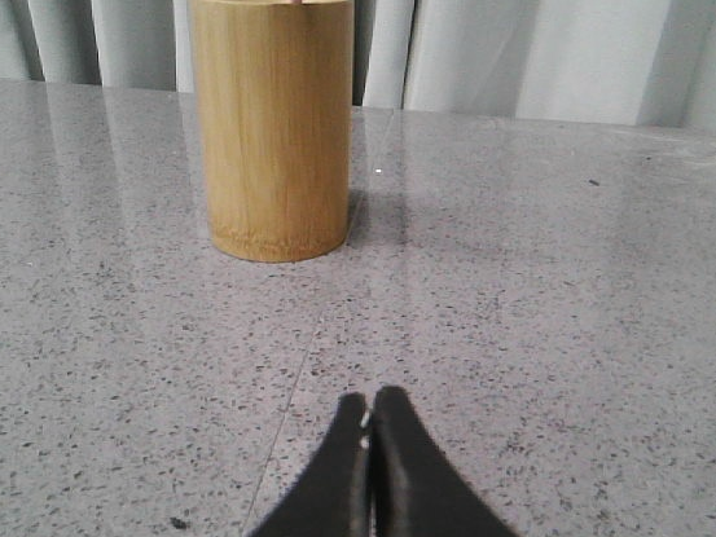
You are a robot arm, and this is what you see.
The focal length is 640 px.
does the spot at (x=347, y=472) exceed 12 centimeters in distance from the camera No.
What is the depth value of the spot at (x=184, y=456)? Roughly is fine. 21 centimeters.
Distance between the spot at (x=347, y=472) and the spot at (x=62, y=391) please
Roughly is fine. 19 centimeters.
